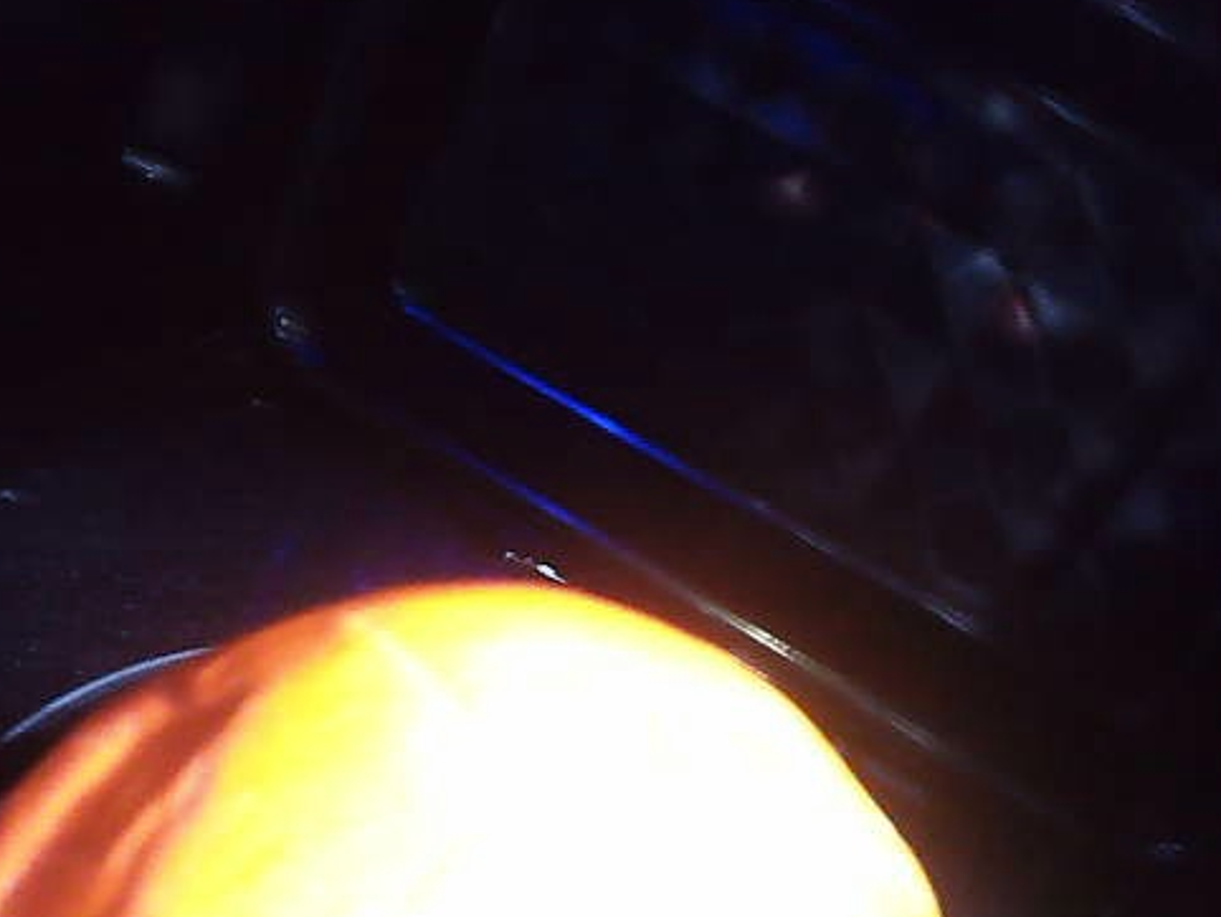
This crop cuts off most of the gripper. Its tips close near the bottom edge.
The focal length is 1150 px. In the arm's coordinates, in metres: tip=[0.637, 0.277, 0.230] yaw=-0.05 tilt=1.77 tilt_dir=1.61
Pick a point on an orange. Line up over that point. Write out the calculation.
Orange: at (442, 849)
Going straight down, the gripper lands at: (474, 913)
Offset right in the image ≈ -0.008 m
Offset up in the image ≈ -0.018 m (measured in the arm's xy plane; from this camera angle, the point appears above the landing spot)
Image right, in the arm's axes = (cos(yaw), sin(yaw)) = (cos(-0.05), sin(-0.05)) = (0.999, -0.050)
Image up, in the arm's axes = (-sin(yaw), cos(yaw)) = (0.050, 0.999)
Move = offset right × image right + offset up × image up = -0.008 × (0.999, -0.050) + (-0.018) × (0.050, 0.999) = (-0.009, -0.018) m
Goal = tip + move = (0.637, 0.277) + (-0.009, -0.018) = (0.628, 0.259) m
Length of the move = √((-0.009)² + (-0.018)²) = 0.02012 m
Lined up before the move (within 0.02 m)? 0.02012 ≥ 0.02, so no
